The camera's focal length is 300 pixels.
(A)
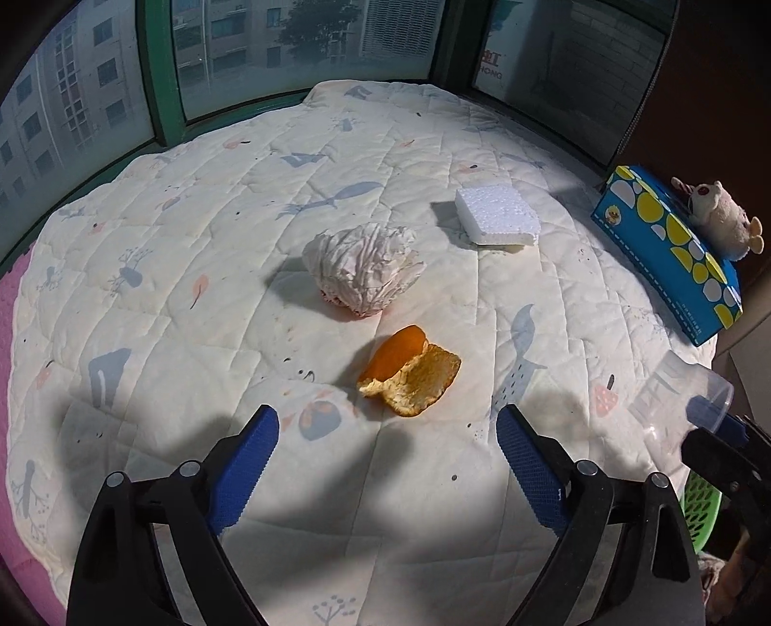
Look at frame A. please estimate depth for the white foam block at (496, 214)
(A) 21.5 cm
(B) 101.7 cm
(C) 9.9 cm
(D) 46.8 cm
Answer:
A
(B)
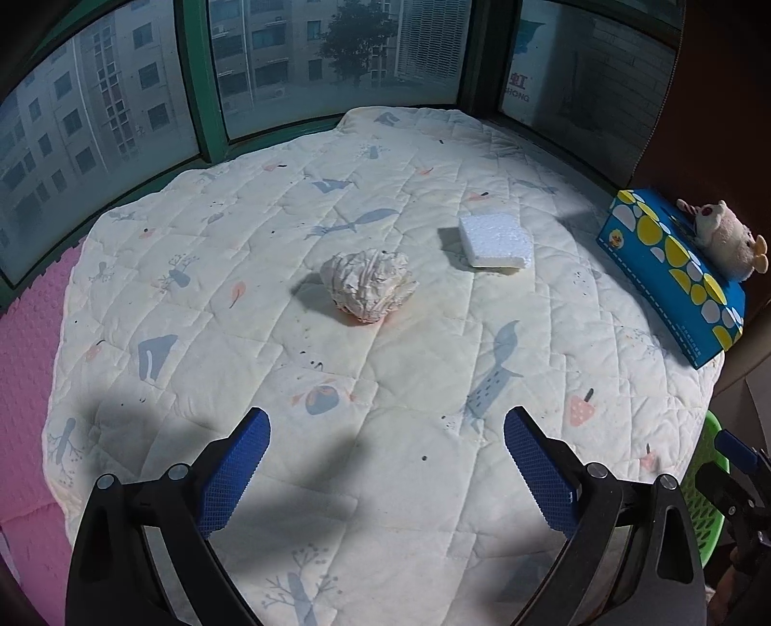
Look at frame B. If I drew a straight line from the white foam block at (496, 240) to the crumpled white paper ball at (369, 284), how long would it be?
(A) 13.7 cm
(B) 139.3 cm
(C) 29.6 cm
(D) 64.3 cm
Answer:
A
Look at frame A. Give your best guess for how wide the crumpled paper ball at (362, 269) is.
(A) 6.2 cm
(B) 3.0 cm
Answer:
A
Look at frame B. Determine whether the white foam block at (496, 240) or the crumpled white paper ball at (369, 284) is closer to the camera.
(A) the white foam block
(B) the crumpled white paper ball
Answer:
B
